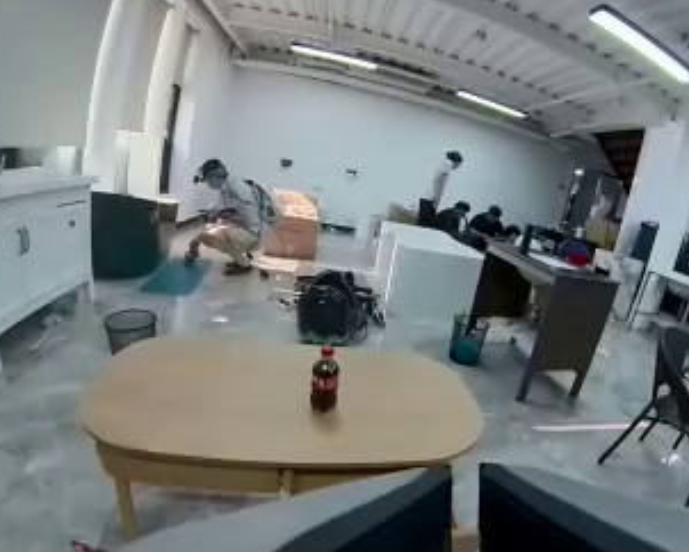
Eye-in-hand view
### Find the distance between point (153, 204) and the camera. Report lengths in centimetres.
I'd estimate 262.9cm.

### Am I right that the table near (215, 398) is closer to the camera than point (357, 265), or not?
yes

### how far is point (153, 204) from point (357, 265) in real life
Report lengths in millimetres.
Close to 2219mm.

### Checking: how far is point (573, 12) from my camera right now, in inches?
Its depth is about 87.1in.

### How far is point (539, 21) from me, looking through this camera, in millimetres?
It's about 2570mm away.

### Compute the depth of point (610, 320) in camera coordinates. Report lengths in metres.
It's roughly 3.217m from the lens.

